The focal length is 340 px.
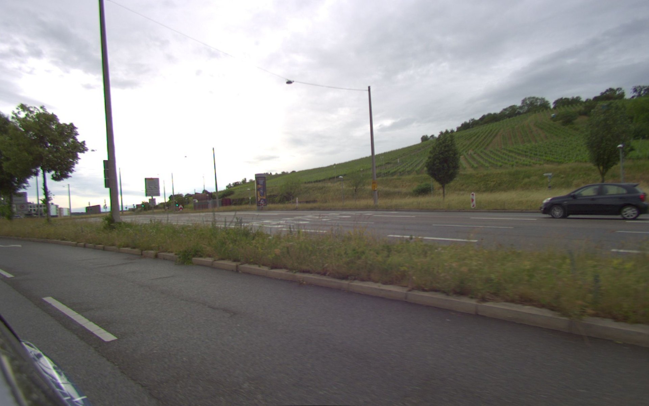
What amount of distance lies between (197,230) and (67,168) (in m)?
18.4

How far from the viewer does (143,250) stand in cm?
1080

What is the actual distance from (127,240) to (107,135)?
24.3ft

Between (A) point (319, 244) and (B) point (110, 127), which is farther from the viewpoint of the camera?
(B) point (110, 127)

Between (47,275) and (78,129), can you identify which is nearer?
(47,275)

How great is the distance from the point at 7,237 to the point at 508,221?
30.1 m

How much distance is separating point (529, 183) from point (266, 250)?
1972 inches

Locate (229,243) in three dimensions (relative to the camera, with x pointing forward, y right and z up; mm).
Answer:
(8450, -2267, -1001)

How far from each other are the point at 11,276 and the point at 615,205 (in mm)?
19995

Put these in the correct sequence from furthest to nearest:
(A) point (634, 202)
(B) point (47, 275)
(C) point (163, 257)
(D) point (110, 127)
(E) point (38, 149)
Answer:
(E) point (38, 149), (D) point (110, 127), (A) point (634, 202), (C) point (163, 257), (B) point (47, 275)

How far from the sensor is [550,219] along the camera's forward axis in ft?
48.8

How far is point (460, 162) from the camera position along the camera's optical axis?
35734mm

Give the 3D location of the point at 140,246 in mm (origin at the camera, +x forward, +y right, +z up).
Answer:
(10805, -5734, -1372)

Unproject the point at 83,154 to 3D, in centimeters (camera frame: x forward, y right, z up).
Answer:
(2517, -1762, 340)

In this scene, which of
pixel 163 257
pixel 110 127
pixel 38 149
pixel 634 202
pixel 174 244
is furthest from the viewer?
pixel 38 149

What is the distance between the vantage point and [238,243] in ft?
30.9

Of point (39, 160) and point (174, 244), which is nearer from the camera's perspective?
point (174, 244)

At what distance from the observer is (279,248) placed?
325 inches

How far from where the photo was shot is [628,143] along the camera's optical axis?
83.0ft

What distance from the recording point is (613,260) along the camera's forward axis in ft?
19.2

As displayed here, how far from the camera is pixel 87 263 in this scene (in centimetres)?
966

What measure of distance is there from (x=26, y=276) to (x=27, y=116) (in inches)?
851

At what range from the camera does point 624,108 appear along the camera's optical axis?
26.0 meters
